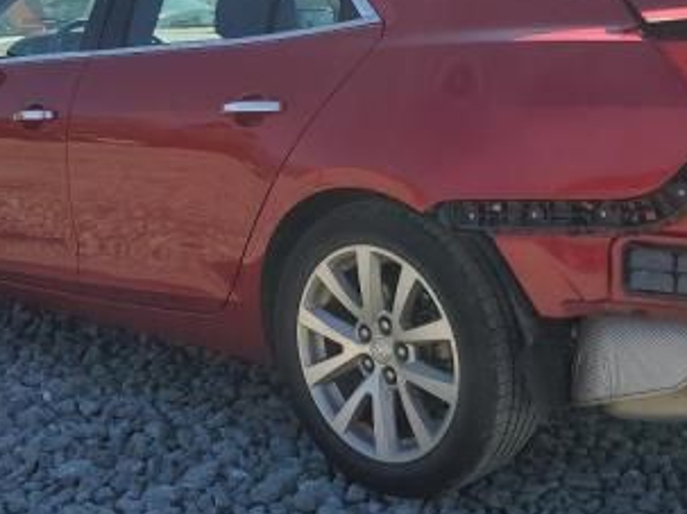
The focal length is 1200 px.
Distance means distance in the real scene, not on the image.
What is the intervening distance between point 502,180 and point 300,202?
2.15ft

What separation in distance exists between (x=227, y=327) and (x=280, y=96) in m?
0.74

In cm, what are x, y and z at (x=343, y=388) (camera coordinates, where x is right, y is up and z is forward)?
(0, -36, 335)

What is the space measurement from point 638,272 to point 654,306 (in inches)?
3.3

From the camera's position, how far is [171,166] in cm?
355

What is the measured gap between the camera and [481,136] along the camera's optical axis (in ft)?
9.21

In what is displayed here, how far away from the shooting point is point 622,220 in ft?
8.71

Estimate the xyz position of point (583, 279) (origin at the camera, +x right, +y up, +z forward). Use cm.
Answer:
(55, -5, 273)

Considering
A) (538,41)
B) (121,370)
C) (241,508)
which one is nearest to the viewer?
(538,41)

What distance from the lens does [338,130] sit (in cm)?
308

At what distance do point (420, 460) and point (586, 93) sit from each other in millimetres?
1053

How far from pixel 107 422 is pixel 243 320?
68 centimetres

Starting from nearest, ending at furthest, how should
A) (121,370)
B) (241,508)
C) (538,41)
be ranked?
(538,41) < (241,508) < (121,370)

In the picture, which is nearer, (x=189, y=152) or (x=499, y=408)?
(x=499, y=408)

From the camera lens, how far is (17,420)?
3.95m

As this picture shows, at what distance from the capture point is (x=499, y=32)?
2833 millimetres

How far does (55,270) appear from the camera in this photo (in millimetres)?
4120

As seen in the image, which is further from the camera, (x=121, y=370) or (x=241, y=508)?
(x=121, y=370)

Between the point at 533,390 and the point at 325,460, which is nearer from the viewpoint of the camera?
the point at 533,390

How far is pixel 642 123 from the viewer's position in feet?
8.47

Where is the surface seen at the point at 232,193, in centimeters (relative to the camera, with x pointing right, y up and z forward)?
(-31, 18, 339)

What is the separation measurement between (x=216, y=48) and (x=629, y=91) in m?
1.35

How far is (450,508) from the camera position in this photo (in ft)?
10.4
